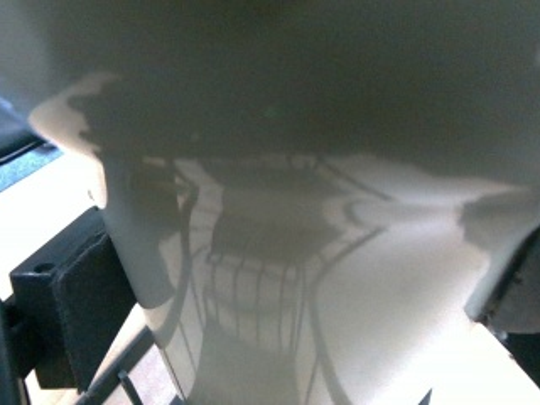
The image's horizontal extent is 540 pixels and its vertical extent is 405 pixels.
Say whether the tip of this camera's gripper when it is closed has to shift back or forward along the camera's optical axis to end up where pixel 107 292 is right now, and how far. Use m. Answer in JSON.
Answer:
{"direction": "back", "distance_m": 0.041}

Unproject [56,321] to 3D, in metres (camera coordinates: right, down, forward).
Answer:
(-0.037, 0.021, 0.062)

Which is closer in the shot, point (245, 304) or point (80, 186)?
point (245, 304)

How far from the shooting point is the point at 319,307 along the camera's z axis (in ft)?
0.199

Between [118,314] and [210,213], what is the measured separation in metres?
0.041

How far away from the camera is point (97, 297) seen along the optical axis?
70 millimetres

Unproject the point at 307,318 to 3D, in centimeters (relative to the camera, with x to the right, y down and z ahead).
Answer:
(0.6, 2.0, 6.2)

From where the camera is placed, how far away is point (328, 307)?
61mm

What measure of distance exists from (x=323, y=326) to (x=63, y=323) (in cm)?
4.5

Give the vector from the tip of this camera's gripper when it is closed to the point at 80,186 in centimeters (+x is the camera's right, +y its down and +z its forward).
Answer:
(-18.7, -2.3, 22.9)

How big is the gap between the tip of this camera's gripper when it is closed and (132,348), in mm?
163

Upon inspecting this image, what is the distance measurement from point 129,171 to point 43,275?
0.079ft

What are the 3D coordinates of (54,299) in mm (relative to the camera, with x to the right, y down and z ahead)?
(-36, 16, 61)

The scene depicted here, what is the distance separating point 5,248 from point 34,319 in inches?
10.84

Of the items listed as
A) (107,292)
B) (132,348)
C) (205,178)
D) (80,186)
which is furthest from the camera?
(80,186)

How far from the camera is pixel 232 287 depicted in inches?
2.38

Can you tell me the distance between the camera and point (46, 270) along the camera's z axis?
0.062 meters

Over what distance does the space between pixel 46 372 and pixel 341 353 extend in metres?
0.055

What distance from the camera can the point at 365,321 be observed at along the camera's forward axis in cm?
6.4

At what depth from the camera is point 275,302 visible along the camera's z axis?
60 millimetres

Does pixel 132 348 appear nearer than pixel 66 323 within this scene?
No

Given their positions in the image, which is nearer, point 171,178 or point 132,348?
point 171,178

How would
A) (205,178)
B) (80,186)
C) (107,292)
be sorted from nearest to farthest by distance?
(205,178) < (107,292) < (80,186)

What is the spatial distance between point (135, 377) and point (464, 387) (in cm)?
19.1

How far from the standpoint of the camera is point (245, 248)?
55 millimetres

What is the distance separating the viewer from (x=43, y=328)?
0.207 feet
